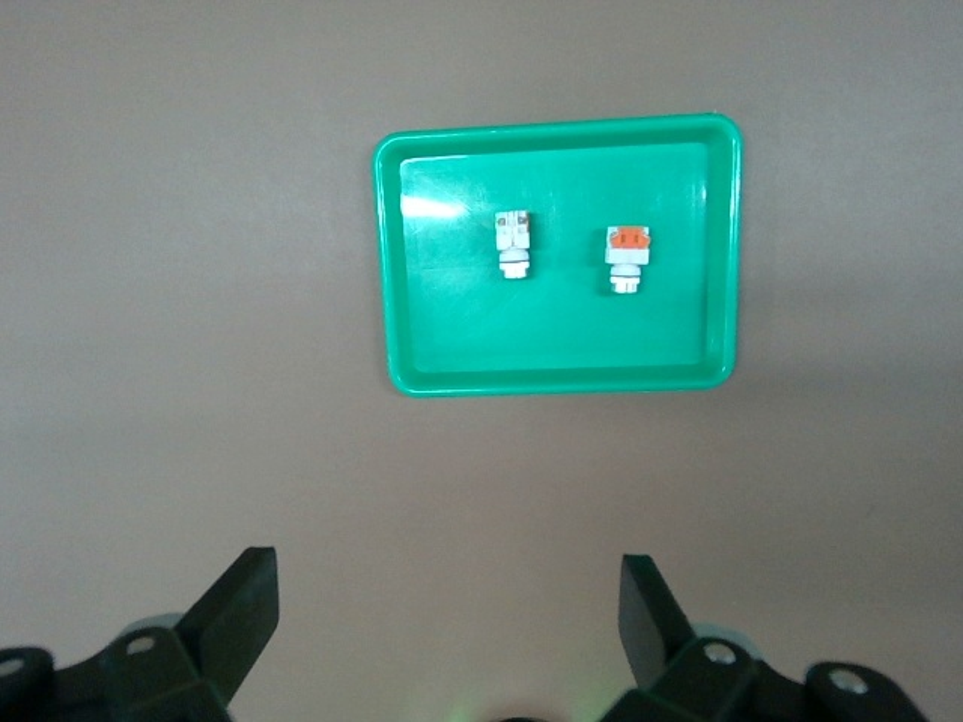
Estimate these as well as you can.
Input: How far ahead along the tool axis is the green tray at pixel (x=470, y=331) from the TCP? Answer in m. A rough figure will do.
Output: 0.44 m
